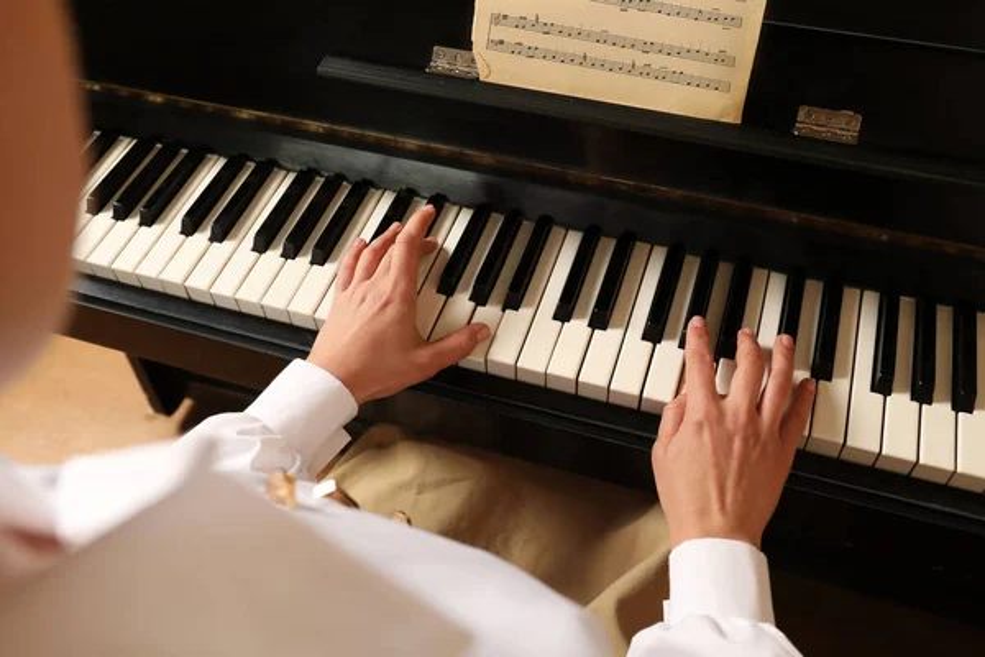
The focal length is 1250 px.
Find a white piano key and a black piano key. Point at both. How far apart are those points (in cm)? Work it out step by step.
White piano key: pixel (939, 413), depth ~ 79.8 cm
Black piano key: pixel (964, 360), depth ~ 81.5 cm
Difference across the image ~ 4.0 cm
Depth difference = 81.5 - 79.8 = 1.7 cm
Total distance = sqrt(difference across the image**2 + depth difference**2) = sqrt(4.0**2 + 1.7**2) = 4.3 cm
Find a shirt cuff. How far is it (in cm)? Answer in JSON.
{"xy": [718, 582], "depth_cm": 75.2}
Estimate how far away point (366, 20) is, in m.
0.851
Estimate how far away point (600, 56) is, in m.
0.799
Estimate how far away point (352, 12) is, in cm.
85.1
